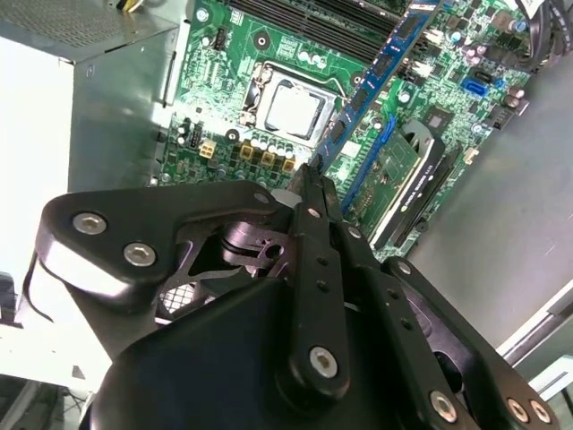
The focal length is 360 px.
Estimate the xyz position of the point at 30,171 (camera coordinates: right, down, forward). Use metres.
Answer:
(-0.107, -0.017, 0.147)

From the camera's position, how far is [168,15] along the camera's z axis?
25.0 centimetres

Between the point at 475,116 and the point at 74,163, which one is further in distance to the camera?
the point at 475,116

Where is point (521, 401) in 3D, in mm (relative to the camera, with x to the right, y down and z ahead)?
(55, 44, 81)

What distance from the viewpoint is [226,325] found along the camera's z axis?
0.071 meters

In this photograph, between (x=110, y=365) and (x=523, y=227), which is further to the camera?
(x=523, y=227)

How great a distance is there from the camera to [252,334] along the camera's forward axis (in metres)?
0.071

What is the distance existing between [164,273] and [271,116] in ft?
0.724

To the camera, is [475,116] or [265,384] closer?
[265,384]

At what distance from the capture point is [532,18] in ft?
0.628

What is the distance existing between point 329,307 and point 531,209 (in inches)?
8.43

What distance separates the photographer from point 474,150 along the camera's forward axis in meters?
0.288

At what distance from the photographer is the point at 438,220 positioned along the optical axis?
322 millimetres

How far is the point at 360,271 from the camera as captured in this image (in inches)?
4.03

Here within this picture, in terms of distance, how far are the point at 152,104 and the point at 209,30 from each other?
6.5 centimetres

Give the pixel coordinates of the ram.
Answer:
(376,81)

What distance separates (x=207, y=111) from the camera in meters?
0.277

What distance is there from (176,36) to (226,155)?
0.310ft
